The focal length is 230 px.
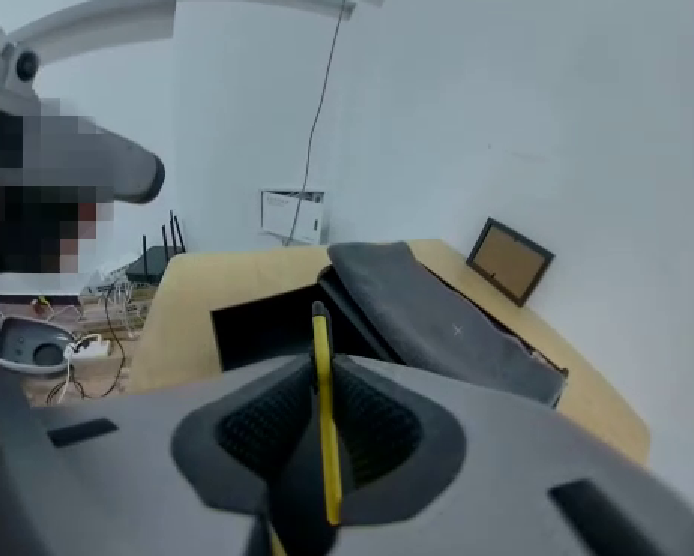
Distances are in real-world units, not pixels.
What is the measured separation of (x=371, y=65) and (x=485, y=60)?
519 millimetres

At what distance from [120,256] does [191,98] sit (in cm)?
77.2

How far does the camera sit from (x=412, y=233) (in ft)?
2.155

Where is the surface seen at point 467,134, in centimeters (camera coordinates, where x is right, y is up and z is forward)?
(28.0, 31.0, 42.1)

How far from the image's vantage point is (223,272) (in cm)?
32.6

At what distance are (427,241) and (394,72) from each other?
568 millimetres

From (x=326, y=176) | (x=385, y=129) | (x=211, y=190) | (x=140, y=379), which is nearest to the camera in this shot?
(x=140, y=379)

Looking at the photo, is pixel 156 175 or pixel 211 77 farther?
pixel 211 77

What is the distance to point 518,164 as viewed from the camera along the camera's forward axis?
0.344 m

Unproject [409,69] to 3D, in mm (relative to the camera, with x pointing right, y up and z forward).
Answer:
(205, 608, 506)

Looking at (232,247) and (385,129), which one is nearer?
(385,129)

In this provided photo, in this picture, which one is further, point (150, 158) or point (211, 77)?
point (211, 77)

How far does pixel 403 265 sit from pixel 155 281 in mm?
846

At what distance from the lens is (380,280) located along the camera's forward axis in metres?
0.235

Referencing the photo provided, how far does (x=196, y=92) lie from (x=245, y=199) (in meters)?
0.461

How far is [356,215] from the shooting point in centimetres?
93.5

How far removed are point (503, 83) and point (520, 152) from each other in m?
0.148

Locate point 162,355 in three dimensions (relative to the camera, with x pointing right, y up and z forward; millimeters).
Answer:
(-194, -91, 197)

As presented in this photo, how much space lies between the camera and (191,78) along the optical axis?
0.494 m

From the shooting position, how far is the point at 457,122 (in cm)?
43.4

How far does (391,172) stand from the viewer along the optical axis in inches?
27.18

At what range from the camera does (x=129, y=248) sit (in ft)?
2.543

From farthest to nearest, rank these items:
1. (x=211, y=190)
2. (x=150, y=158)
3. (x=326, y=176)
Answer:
(x=326, y=176), (x=211, y=190), (x=150, y=158)
